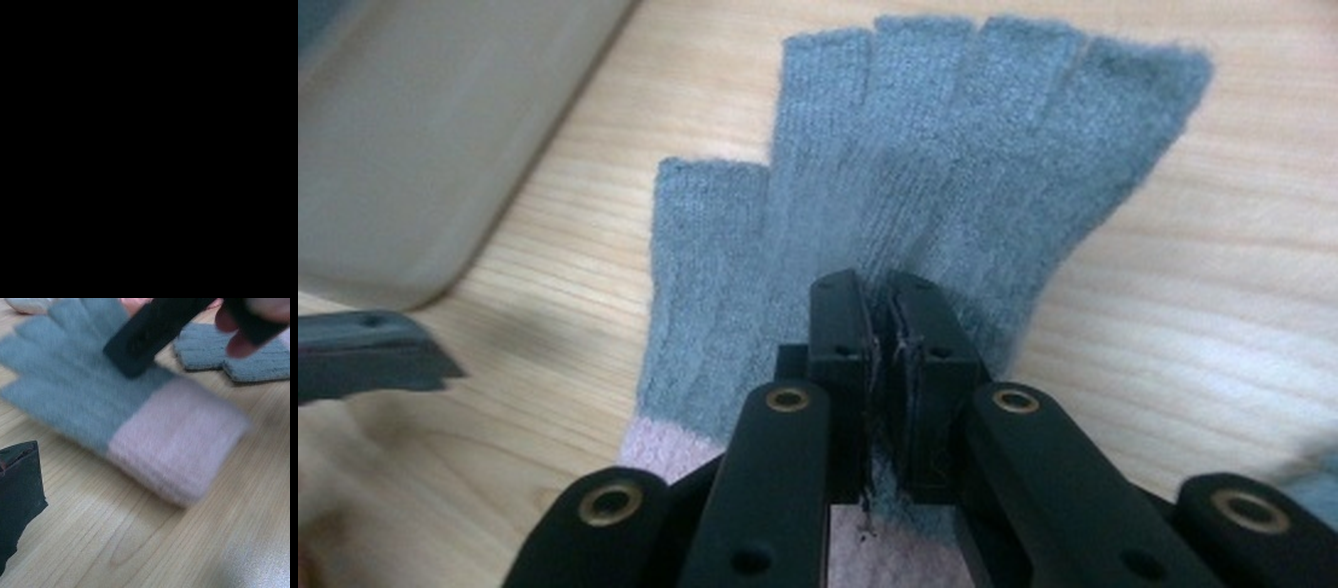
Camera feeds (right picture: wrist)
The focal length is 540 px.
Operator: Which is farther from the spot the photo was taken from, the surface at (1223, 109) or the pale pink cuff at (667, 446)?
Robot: The surface at (1223, 109).
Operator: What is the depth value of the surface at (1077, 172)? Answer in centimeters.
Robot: Around 10.4 centimetres.
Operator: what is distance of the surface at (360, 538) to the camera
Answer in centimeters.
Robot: Around 16.1 centimetres.
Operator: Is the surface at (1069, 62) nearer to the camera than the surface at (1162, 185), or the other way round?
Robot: The surface at (1069, 62).
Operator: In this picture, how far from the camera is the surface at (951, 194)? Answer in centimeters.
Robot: Around 10.5 centimetres.
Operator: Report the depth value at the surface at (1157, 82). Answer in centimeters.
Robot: Around 9.8 centimetres.
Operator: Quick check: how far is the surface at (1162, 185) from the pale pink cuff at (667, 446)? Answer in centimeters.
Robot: Around 14.5 centimetres.
